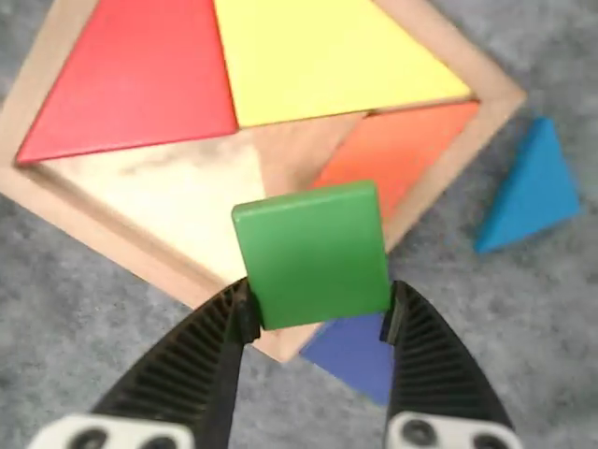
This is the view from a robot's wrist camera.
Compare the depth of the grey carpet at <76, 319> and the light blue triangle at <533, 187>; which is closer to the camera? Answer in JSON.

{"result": "light blue triangle"}

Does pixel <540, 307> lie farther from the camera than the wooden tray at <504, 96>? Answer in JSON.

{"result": true}

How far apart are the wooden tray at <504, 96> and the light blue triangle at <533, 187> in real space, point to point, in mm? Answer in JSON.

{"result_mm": 31}

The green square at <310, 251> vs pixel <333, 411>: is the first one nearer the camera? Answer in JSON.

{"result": true}

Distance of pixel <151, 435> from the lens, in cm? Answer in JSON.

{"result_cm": 7.1}

